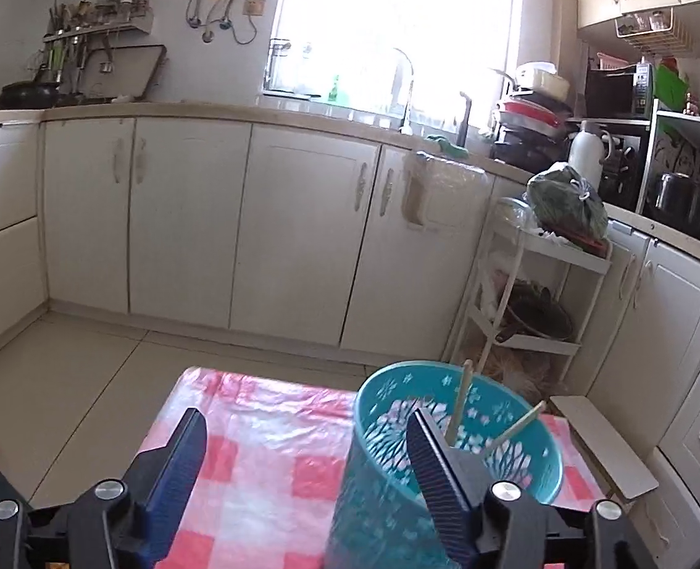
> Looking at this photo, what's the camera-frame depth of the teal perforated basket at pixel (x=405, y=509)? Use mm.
146 mm
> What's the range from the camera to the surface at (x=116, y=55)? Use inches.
48.1 in
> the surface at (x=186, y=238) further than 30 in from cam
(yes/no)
Yes
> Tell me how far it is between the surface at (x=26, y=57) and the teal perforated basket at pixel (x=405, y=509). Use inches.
82.3 in
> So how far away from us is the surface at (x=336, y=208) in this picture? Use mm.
1108 mm
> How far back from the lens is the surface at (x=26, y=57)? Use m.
1.028 m
